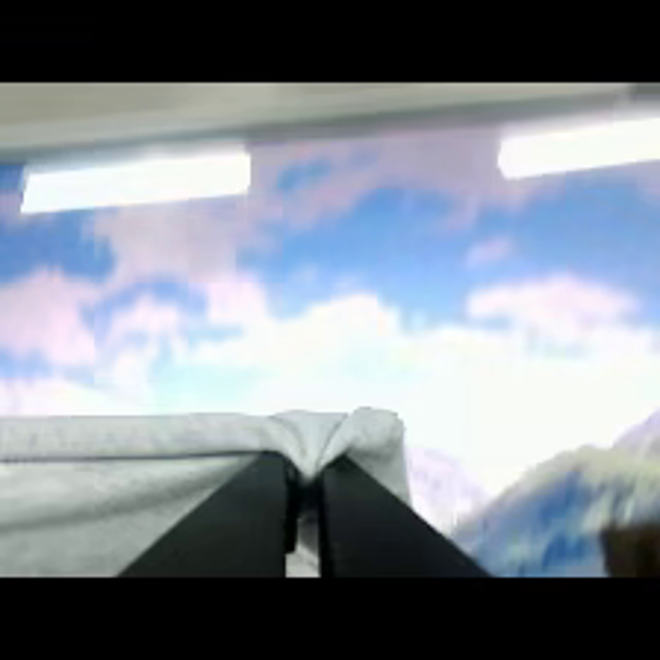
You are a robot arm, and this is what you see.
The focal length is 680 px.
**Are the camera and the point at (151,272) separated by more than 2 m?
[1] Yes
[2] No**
[2] No

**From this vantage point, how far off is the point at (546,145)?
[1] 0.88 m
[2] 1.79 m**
[1] 0.88 m

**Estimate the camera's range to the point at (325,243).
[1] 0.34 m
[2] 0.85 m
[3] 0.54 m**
[2] 0.85 m

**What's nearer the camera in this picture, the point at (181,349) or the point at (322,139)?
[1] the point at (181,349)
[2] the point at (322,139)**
[1] the point at (181,349)

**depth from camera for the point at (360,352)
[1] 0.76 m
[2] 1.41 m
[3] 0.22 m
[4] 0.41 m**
[1] 0.76 m

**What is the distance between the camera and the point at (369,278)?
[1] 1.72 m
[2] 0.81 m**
[2] 0.81 m

